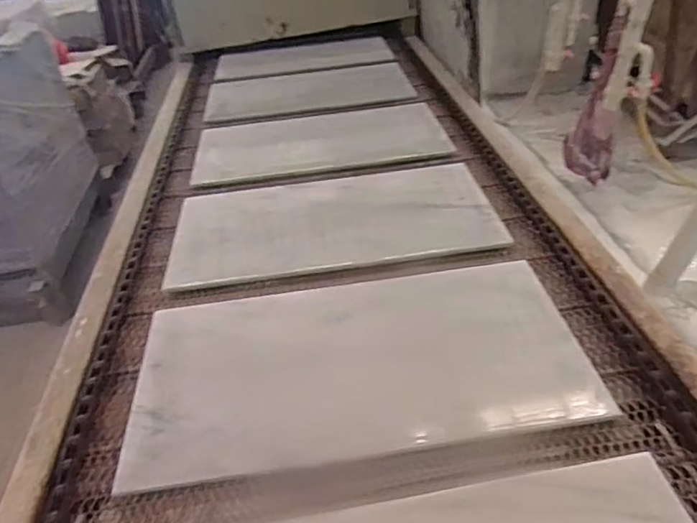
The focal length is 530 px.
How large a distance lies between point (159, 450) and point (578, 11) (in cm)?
217.9

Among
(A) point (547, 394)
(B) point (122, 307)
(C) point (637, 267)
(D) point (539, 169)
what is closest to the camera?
(A) point (547, 394)

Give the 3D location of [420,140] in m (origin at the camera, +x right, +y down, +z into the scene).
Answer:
(0.167, -0.279, 1.219)

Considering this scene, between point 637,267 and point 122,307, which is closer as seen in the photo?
point 122,307

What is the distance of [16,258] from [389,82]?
1.27 meters

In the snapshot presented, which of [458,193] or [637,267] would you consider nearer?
[458,193]

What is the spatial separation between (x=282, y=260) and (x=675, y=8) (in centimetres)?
224.4

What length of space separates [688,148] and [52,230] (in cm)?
254.5

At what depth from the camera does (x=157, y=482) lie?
614 mm

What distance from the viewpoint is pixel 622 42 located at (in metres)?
1.82

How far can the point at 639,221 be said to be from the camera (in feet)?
6.58

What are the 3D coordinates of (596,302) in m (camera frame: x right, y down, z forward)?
(0.370, 0.061, 0.788)

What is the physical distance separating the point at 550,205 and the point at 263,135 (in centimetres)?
68.5

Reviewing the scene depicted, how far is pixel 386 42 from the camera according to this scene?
166.4 centimetres

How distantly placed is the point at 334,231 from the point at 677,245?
113.7cm

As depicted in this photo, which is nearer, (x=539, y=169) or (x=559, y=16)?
(x=559, y=16)

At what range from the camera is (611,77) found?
1.90 meters

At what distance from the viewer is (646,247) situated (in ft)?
6.30

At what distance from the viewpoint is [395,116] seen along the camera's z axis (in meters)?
1.34

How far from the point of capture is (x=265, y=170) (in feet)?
3.90

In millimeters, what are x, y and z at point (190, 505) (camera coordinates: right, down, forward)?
(-180, 278, 602)

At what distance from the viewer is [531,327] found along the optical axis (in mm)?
755

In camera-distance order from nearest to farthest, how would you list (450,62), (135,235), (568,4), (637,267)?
(135,235), (450,62), (637,267), (568,4)
